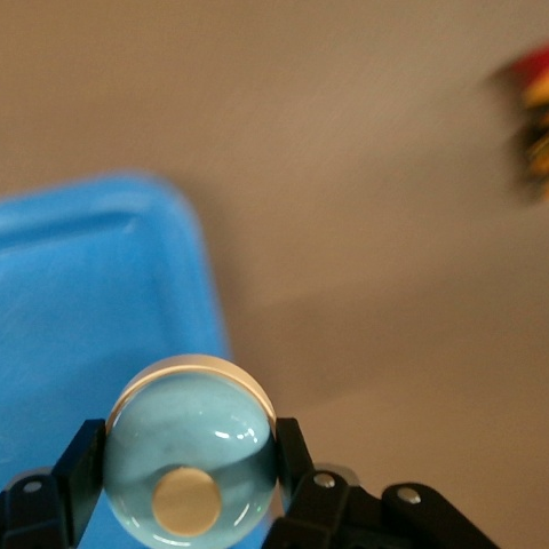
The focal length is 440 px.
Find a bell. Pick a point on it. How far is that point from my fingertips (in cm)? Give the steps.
Where the fingertips would meet: pixel (189, 437), depth ≈ 16.4 cm
Bell: pixel (190, 453), depth ≈ 12.8 cm
Ahead = object depth - fingertip depth = 12.8 - 16.4 = -3.6 cm
Right of the fingertips ≈ 0.3 cm
Down from the fingertips ≈ -0.8 cm
Distance = √(ahead² + right² + down²) = √((-3.6)² + 0.3² + (-0.8)²) = 3.7 cm
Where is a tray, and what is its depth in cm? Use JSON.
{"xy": [22, 342], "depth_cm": 24.9}
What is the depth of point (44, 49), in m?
0.23
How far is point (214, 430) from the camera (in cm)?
13.0
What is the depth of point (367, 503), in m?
0.11
